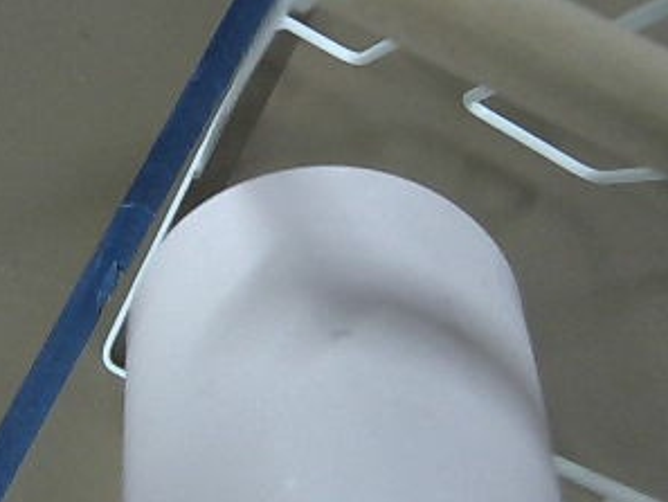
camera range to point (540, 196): 30 cm
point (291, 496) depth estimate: 13 cm
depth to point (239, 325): 15 cm
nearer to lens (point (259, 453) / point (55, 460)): Point (259, 453)
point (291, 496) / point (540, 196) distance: 19 cm
